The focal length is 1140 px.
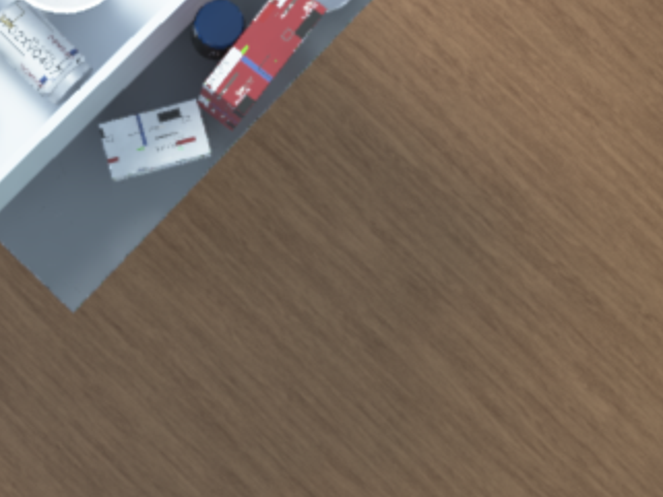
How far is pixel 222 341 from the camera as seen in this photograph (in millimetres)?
2385

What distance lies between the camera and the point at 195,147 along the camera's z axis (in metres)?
1.41

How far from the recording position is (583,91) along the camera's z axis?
250.0 centimetres

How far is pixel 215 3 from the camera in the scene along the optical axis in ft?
4.58

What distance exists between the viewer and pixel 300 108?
7.894 ft

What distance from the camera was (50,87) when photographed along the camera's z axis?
1395 mm
